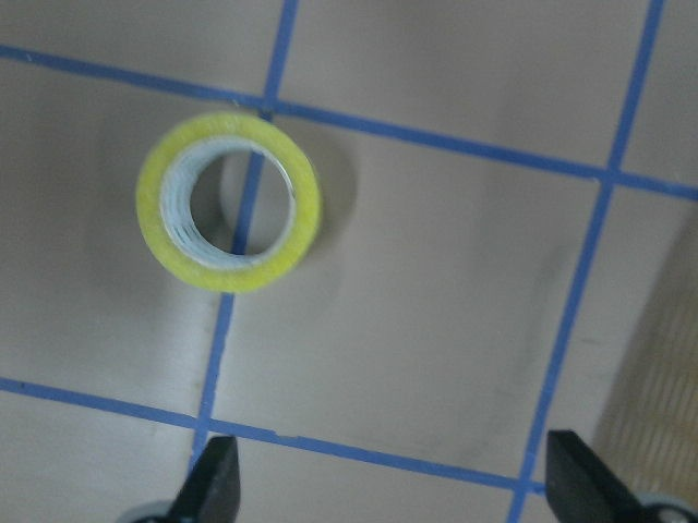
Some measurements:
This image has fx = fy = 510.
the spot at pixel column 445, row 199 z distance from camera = 0.353 metres
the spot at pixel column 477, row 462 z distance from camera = 0.378 metres
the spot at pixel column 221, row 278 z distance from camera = 0.313 metres
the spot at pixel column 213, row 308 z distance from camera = 0.367 metres
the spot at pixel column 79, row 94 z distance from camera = 0.347 metres
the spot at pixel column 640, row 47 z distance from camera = 0.338 metres
